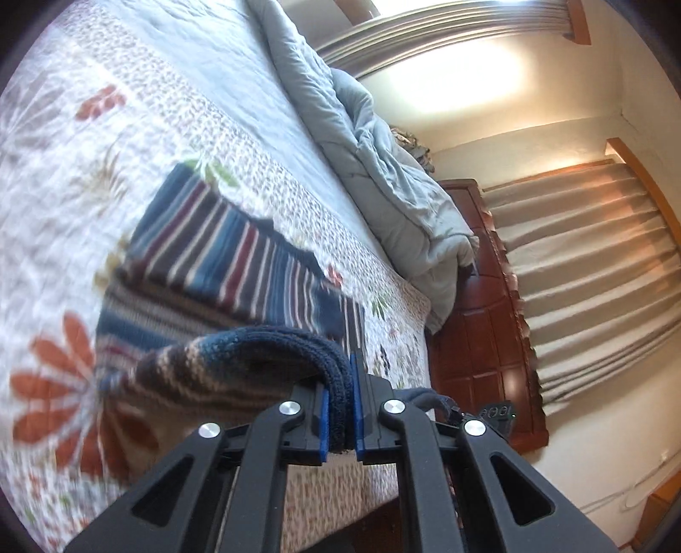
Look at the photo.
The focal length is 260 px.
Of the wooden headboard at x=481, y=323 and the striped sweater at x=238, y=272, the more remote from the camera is the wooden headboard.
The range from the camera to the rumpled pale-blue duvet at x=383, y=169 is 91 centimetres.
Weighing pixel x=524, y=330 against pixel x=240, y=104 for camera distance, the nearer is pixel x=240, y=104.
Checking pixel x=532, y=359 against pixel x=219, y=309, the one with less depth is pixel x=219, y=309.
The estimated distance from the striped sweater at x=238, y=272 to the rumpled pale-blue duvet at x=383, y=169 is 77 centimetres.
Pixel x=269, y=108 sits 61 centimetres from the camera.
